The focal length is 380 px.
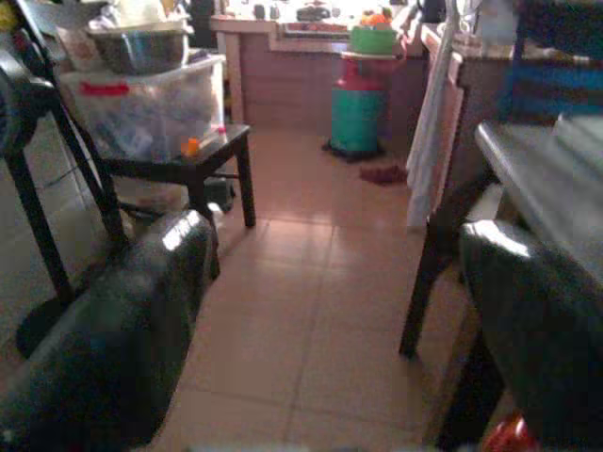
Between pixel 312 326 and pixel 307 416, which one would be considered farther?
pixel 312 326

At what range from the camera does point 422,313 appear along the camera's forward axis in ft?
3.131

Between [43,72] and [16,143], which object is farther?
[43,72]

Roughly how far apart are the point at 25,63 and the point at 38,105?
0.312 m

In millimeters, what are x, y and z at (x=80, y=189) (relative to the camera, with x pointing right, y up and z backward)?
(-727, 101, -1266)

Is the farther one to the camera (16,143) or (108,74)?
(108,74)

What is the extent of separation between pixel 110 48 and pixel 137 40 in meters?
0.084

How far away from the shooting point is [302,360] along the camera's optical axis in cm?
102.8

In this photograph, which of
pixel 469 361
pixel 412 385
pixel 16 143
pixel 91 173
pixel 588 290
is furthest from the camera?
pixel 91 173

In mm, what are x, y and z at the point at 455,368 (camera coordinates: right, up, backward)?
(219, -210, -540)

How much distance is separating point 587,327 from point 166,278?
7.3 cm

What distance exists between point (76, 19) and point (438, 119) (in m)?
1.171

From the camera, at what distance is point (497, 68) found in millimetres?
1021

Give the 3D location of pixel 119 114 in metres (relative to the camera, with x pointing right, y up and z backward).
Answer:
(-0.498, 0.291, -1.053)

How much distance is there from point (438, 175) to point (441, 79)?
1.024 ft

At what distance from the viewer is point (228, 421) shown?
887mm

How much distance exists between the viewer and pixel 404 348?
102.4 centimetres

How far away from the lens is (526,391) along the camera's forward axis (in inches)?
2.96

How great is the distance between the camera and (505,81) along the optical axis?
96.5 cm

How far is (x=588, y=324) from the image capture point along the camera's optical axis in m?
0.062

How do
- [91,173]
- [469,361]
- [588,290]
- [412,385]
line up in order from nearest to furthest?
1. [588,290]
2. [469,361]
3. [412,385]
4. [91,173]

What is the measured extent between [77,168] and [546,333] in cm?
142.0

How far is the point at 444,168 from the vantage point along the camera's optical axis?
124.6 centimetres
